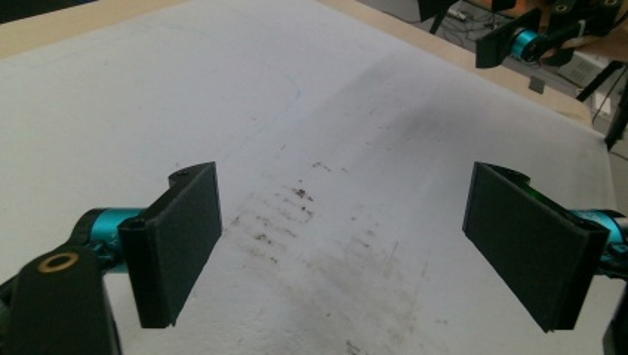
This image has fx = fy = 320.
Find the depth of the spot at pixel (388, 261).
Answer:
About 21.0 cm
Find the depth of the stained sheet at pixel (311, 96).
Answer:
About 30.9 cm
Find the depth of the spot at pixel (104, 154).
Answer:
About 21.9 cm
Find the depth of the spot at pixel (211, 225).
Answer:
About 9.9 cm
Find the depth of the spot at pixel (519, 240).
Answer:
About 8.3 cm
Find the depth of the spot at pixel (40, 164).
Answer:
About 20.4 cm
